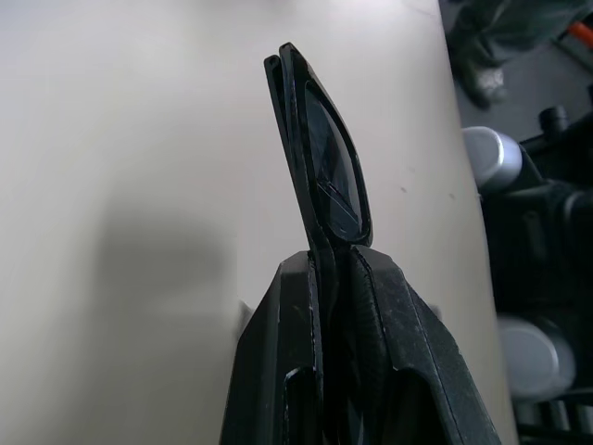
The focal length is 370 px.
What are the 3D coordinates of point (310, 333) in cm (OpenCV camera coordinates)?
(0.2, 1.9, 6.2)

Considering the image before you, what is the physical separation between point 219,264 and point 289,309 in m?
0.104

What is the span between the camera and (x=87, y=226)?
0.504 ft

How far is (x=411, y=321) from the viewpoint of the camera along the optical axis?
2.57 inches

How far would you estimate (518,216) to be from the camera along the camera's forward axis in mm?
342

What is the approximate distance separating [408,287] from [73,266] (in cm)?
13.6

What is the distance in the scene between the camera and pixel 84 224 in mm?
154

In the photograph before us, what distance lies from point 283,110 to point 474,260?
0.184 m

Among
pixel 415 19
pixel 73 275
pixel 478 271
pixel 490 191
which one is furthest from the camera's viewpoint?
pixel 490 191

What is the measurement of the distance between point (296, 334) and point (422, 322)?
2.3 cm

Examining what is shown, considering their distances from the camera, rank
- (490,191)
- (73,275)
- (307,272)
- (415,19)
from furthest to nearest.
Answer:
1. (490,191)
2. (415,19)
3. (73,275)
4. (307,272)

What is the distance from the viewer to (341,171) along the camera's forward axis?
0.108 metres

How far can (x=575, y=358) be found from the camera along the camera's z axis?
302 millimetres

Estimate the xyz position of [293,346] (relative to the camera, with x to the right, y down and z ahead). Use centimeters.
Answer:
(-0.1, 2.0, 6.1)

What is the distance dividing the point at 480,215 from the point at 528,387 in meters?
0.164

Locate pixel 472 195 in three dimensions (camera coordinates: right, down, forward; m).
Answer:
(0.118, -0.020, 0.247)

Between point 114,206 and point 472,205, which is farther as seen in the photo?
point 472,205

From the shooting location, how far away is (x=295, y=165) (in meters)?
0.092

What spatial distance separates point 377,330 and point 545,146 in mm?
555

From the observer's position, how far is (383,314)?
0.065 m

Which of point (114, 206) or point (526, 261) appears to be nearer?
point (114, 206)

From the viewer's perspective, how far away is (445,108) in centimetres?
26.7

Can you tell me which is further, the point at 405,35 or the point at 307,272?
the point at 405,35
